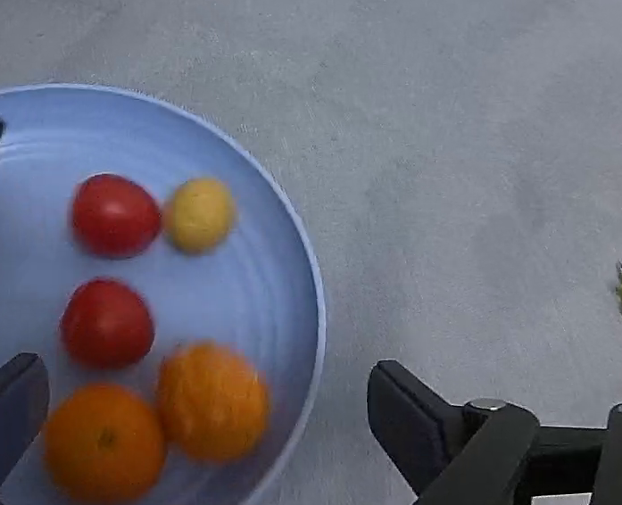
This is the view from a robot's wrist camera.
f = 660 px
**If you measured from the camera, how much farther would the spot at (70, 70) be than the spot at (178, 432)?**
3.8 inches

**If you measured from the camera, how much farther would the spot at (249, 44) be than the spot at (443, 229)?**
1.7 inches

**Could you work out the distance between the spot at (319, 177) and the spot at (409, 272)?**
2.2 inches

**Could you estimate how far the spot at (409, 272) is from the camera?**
10.4 inches

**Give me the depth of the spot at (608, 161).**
12.4 inches

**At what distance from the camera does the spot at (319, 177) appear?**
11.2 inches

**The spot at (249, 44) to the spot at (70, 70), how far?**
3.5 inches

